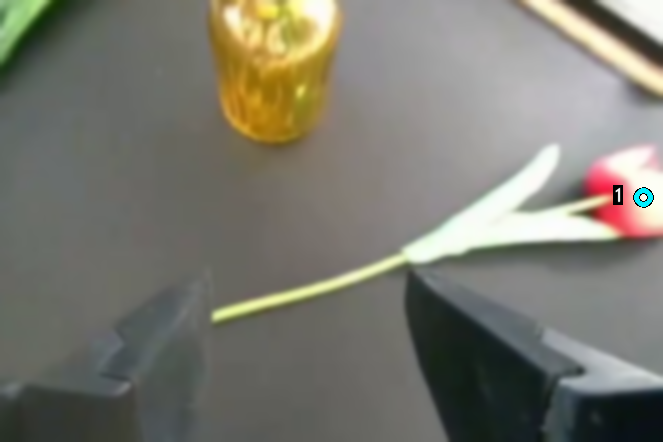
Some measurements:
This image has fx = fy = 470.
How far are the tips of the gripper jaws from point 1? ~22.0 cm
